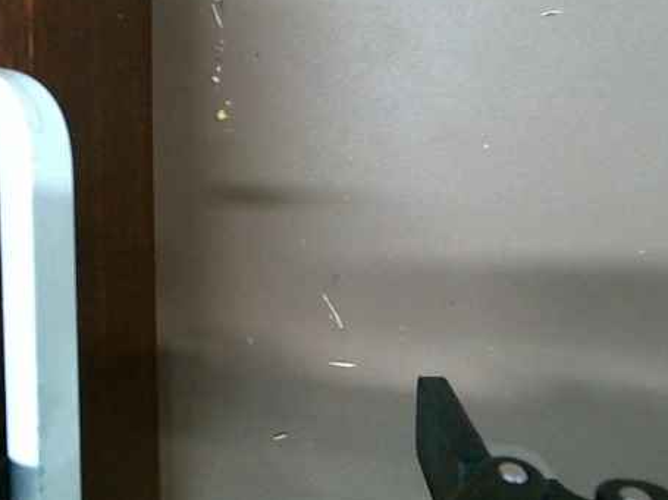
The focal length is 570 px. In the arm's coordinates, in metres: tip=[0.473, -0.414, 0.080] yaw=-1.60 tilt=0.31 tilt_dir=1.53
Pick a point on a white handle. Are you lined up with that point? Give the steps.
White handle: pixel (22, 113)
Going straight down, the gripper lands at: (326, 297)
Gap right in the picture ≈ -0.021 m
Gap up in the picture ≈ 0.079 m
Picture right, in the arm's axes = (cos(yaw), sin(yaw)) = (cos(-1.60), sin(-1.60)) = (-0.029, -1.000)
Picture up, in the arm's axes = (-sin(yaw), cos(yaw)) = (1.000, -0.029)
Move = gap right × picture right + gap up × picture up = -0.021 × (-0.029, -1.000) + 0.079 × (1.000, -0.029) = (0.080, 0.019) m
New position = tip + move = (0.473, -0.414) + (0.080, 0.019) = (0.553, -0.395) m
Distance to move = √(0.080² + 0.019²) = 0.082 m
Lined up (within 0.02 m)? 0.082 ≥ 0.02, so no
